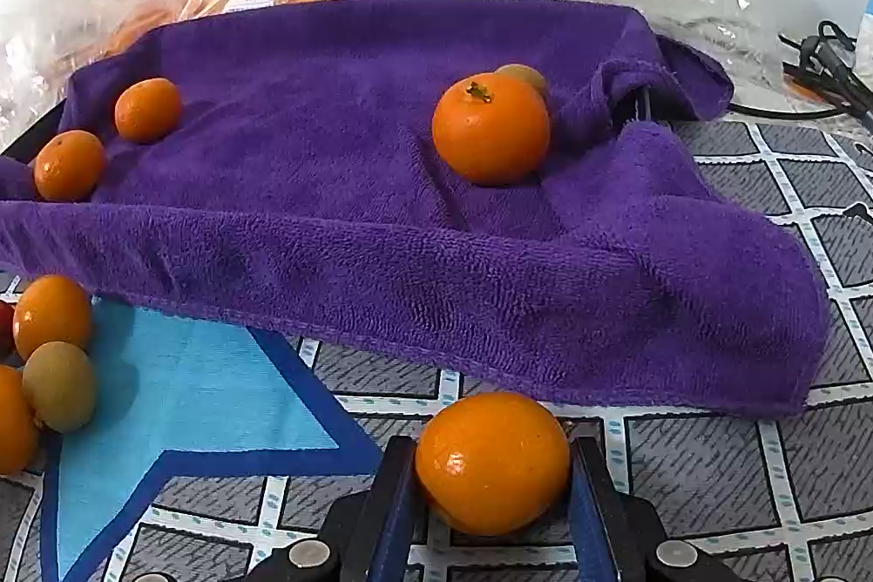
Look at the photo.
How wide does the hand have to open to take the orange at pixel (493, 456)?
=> Best guess: 30 millimeters.
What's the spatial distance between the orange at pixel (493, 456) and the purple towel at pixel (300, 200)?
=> approx 132 millimeters
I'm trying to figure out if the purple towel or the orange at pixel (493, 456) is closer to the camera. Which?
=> Pretty sure it's the orange.
